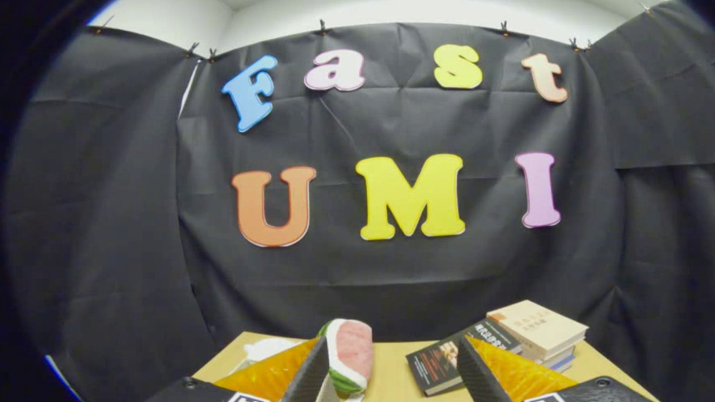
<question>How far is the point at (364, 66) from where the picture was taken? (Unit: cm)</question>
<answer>92.0</answer>
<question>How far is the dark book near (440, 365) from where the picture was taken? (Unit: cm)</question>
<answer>50.4</answer>
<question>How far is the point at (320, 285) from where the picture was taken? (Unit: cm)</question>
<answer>88.6</answer>
